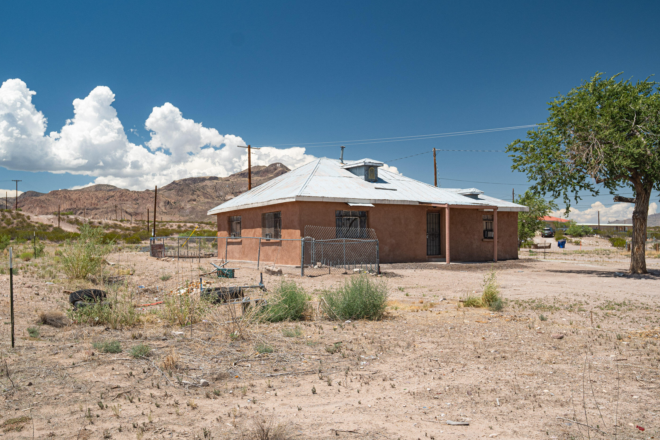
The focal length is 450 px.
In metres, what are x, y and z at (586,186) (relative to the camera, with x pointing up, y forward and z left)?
(1.33, 17.76, -10.15)

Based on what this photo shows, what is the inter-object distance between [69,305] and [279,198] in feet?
34.5

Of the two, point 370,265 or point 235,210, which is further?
point 235,210

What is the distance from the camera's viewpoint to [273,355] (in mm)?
6230

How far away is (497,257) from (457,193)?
4670 millimetres

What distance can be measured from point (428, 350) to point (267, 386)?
2594 mm

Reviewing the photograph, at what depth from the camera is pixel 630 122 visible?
16.6 metres

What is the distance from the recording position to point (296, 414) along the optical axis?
4296 mm

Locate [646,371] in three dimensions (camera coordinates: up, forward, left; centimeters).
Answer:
(-183, 542, -384)

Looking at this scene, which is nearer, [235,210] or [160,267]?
[160,267]

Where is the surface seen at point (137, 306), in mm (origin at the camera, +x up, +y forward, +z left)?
(-1841, 9508, 4071)

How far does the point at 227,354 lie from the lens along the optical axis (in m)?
6.30

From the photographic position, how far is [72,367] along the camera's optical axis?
5534 mm

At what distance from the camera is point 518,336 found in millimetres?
7288

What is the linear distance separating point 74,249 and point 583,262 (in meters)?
23.5

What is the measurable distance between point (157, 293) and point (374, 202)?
1091cm

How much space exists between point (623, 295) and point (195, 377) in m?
11.4

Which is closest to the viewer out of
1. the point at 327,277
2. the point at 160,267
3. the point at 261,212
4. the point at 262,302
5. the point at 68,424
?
the point at 68,424

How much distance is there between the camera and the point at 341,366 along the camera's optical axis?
19.2ft

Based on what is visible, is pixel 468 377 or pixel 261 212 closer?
pixel 468 377

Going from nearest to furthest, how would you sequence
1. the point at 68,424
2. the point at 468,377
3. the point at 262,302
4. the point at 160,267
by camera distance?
the point at 68,424
the point at 468,377
the point at 262,302
the point at 160,267

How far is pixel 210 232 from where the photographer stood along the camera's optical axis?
54.4m

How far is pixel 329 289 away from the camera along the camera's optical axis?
11433mm
